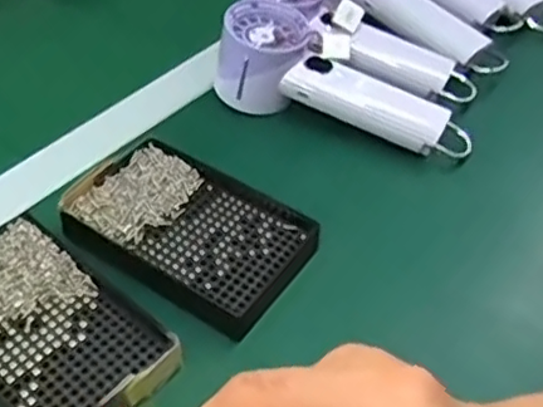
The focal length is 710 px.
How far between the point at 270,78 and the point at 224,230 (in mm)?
138

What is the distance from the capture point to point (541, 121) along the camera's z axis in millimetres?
540

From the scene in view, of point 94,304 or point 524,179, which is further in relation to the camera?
point 524,179

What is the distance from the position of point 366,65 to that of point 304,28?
0.06 meters

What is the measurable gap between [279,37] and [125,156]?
0.15 meters

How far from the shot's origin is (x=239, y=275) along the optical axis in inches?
16.30

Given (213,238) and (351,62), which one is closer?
(213,238)

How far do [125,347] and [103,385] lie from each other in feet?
0.08

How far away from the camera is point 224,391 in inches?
9.10

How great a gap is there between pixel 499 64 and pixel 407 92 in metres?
0.10

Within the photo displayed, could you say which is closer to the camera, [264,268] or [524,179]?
[264,268]

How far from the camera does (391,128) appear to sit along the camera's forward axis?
509 mm

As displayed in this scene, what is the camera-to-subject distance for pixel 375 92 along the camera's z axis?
51.4 centimetres

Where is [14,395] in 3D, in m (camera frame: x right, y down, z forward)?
(-0.130, 0.097, 0.349)

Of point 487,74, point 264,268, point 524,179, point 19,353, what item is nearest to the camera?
point 19,353

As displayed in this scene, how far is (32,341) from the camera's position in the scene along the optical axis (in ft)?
1.22

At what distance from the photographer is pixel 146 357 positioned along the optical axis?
1.213 feet

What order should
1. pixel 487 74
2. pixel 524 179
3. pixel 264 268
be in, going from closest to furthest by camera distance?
pixel 264 268 < pixel 524 179 < pixel 487 74

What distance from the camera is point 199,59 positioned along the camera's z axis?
54.2cm

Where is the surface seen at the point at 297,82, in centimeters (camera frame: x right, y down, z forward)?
(1.8, -8.7, 51.8)

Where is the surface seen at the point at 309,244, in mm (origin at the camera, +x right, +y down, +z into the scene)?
(24, 25, 442)

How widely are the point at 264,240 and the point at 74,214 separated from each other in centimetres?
11.7

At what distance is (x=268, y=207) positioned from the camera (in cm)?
45.2
